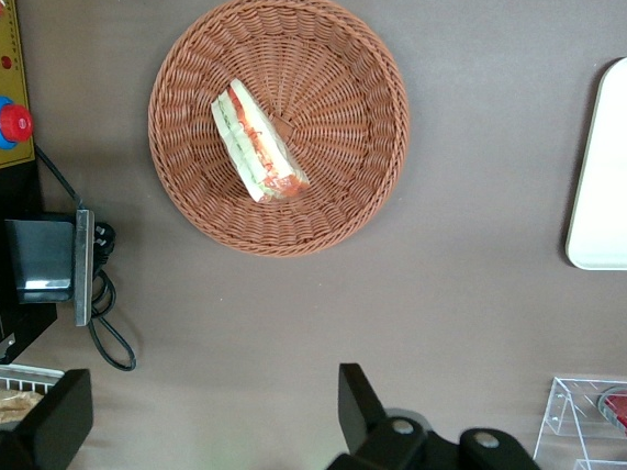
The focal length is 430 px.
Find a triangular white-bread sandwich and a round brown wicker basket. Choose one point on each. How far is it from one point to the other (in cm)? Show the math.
Triangular white-bread sandwich: pixel (269, 171), depth ~ 42.7 cm
Round brown wicker basket: pixel (311, 62), depth ~ 49.7 cm
Gap across the image ~ 14.5 cm
Depth gap = 49.7 - 42.7 = 7.0 cm
Straight-line distance = sqrt(gap across the image**2 + depth gap**2) = sqrt(14.5**2 + 7.0**2) = 16.1 cm
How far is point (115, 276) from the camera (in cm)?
60.1
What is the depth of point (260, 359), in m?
0.630
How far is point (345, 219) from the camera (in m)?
0.518
